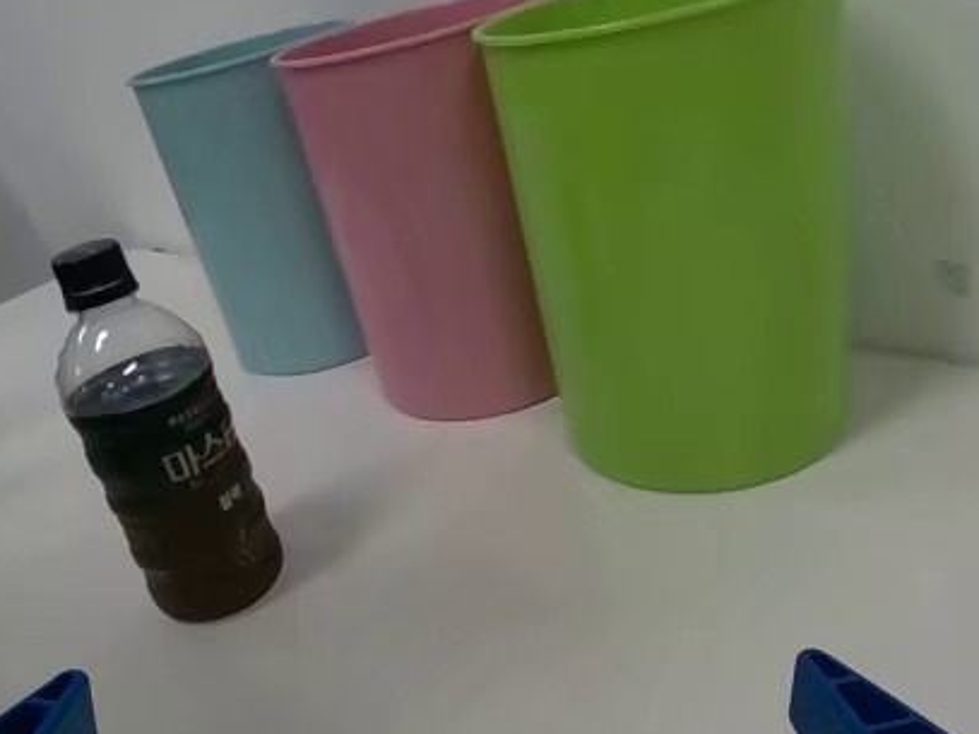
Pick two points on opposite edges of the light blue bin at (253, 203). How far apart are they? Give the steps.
True size ≈ 26.9 cm
Edges: (235, 41), (318, 372)
Size in the image = √((318 − 235)² + (372 − 41)²) = 341 px
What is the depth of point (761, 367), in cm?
42.8
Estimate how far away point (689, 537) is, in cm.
43.4
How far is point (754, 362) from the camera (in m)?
0.426
